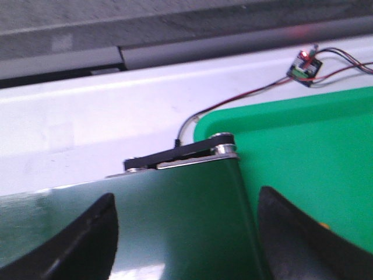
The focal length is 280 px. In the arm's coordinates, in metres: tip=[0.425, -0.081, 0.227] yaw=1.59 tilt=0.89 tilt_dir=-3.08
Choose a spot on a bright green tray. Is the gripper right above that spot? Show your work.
Bright green tray: at (303, 146)
Where the gripper would land: (200, 257)
Offset right in the picture ~ 0.129 m
Offset up in the picture ~ 0.128 m
Picture right, in the arm's axes = (cos(yaw), sin(yaw)) = (cos(1.59), sin(1.59)) = (-0.019, 1.000)
Picture up, in the arm's axes = (-sin(yaw), cos(yaw)) = (-1.000, -0.019)
Move = offset right * picture right + offset up * picture up = 0.129 * (-0.019, 1.000) + 0.128 * (-1.000, -0.019) = (-0.130, 0.127) m
Goal = tip + move = (0.425, -0.081) + (-0.130, 0.127) = (0.295, 0.046) m
Distance to move = sqrt((-0.130)**2 + 0.127**2) = 0.182 m
Lined up (within 0.02 m)? 0.182 >= 0.02, so no
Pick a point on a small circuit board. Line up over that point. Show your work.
Small circuit board: at (304, 66)
Where the gripper would land: (200, 257)
Offset right in the picture ~ 0.154 m
Offset up in the picture ~ 0.244 m
Picture right, in the arm's axes = (cos(yaw), sin(yaw)) = (cos(1.59), sin(1.59)) = (-0.019, 1.000)
Picture up, in the arm's axes = (-sin(yaw), cos(yaw)) = (-1.000, -0.019)
Move = offset right * picture right + offset up * picture up = 0.154 * (-0.019, 1.000) + 0.244 * (-1.000, -0.019) = (-0.247, 0.149) m
Goal = tip + move = (0.425, -0.081) + (-0.247, 0.149) = (0.178, 0.068) m
Distance to move = sqrt((-0.247)**2 + 0.149**2) = 0.288 m
Lined up before the move (within 0.02 m)? 0.288 >= 0.02, so no
